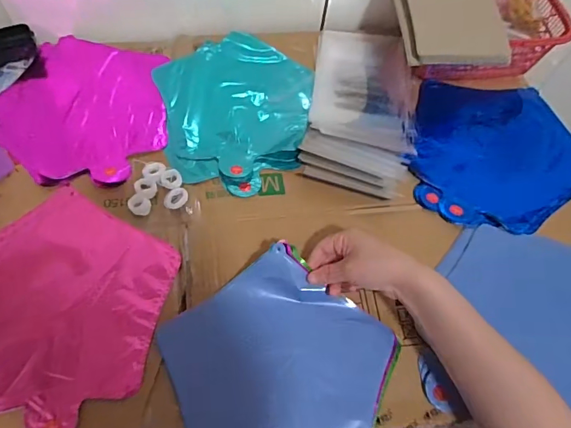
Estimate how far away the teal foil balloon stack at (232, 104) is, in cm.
57.3
